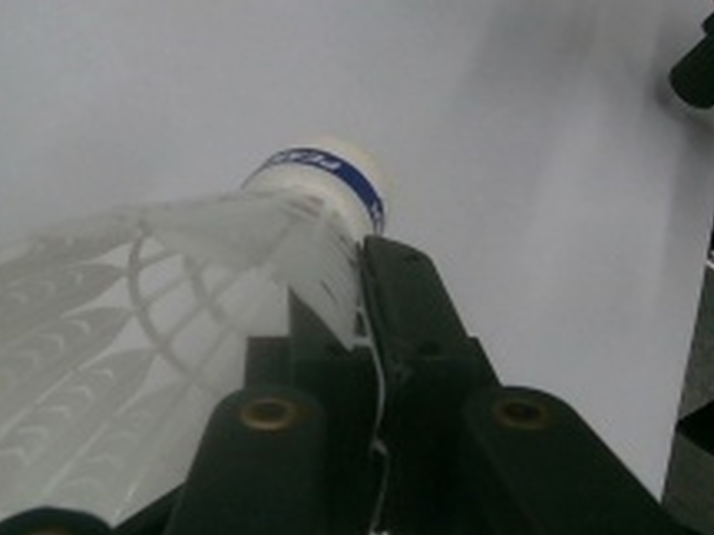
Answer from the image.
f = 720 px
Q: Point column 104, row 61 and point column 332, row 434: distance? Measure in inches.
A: Looks like 6.9 inches.
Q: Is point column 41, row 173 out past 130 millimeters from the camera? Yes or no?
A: Yes.
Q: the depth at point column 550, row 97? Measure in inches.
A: It's about 11.9 inches away.
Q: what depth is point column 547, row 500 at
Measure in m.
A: I'd estimate 0.061 meters.
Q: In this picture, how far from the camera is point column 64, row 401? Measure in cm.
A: I'd estimate 17.1 centimeters.
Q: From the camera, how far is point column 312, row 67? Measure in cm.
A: 25.4 centimeters, roughly.
